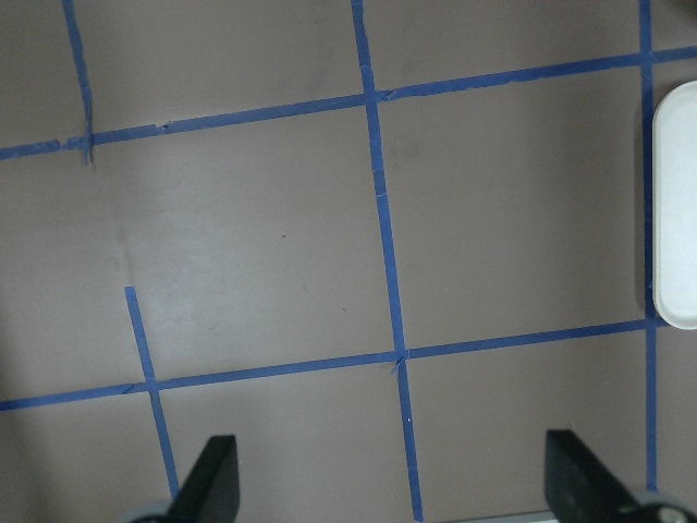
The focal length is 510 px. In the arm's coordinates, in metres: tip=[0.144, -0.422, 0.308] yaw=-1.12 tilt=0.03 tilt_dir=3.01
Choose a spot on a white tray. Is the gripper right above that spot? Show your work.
White tray: pixel (676, 113)
Spot straight below the gripper: (370, 276)
Offset right in the picture ~ 0.268 m
Offset up in the picture ~ 0.139 m
Picture right, in the arm's axes = (cos(yaw), sin(yaw)) = (cos(-1.12), sin(-1.12)) = (0.436, -0.900)
Picture up, in the arm's axes = (-sin(yaw), cos(yaw)) = (0.900, 0.436)
Move = offset right * picture right + offset up * picture up = 0.268 * (0.436, -0.900) + 0.139 * (0.900, 0.436) = (0.242, -0.181) m
New position = tip + move = (0.144, -0.422) + (0.242, -0.181) = (0.386, -0.603) m
Length of the move = sqrt(0.242**2 + (-0.181)**2) = 0.302 m
Lined up (within 0.02 m)? 0.302 >= 0.02, so no
